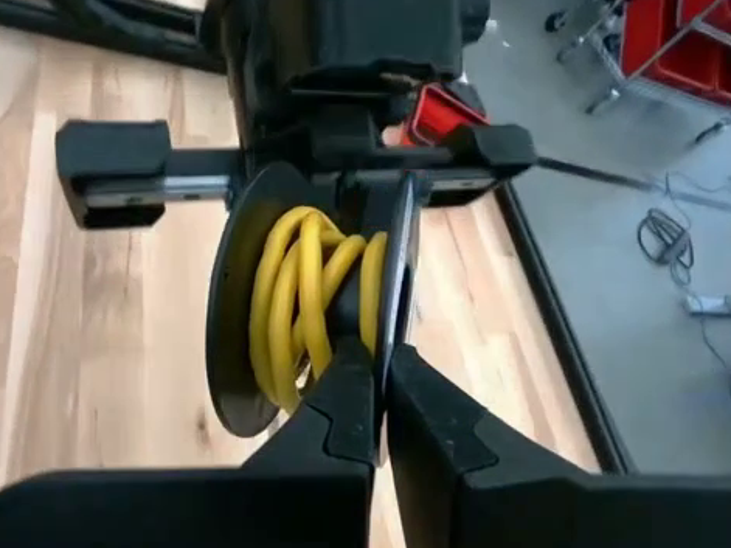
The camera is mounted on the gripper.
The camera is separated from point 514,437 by 0.07 meters.
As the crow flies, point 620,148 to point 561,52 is 0.70 meters.
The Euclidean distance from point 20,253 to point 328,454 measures 0.39 meters.
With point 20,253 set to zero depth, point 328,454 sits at -0.30 meters.
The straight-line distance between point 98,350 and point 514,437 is 0.36 meters.
